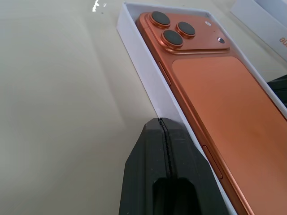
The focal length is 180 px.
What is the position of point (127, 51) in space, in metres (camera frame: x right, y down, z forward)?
(-0.011, -0.040, 0.124)

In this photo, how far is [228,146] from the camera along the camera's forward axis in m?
0.09

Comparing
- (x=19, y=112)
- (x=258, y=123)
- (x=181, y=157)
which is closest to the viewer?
(x=181, y=157)

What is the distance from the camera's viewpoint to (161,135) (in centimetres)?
7.0

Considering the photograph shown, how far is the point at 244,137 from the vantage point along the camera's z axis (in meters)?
0.10

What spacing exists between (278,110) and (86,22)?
0.15 m

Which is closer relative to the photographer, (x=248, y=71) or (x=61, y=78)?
(x=61, y=78)

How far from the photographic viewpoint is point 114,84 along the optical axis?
0.11 m

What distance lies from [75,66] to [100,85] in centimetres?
1.9

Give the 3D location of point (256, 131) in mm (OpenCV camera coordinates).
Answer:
(67, 14, 104)

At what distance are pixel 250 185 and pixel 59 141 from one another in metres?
0.09

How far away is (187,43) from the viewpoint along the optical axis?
0.402 feet

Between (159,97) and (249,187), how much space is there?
0.206 feet

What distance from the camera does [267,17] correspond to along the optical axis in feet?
0.72

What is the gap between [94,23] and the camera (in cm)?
12.9

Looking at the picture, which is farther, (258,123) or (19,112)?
(258,123)

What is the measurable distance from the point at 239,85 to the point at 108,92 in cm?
8.9

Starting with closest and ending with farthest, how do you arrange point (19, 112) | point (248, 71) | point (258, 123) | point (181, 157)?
point (181, 157), point (19, 112), point (258, 123), point (248, 71)

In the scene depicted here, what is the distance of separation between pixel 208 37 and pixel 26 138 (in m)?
0.14

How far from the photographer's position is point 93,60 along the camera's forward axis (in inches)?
4.40

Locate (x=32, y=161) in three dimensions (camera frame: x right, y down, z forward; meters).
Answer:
(-0.047, 0.023, 0.075)

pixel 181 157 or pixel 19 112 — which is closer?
pixel 181 157

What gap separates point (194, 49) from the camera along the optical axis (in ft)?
0.40
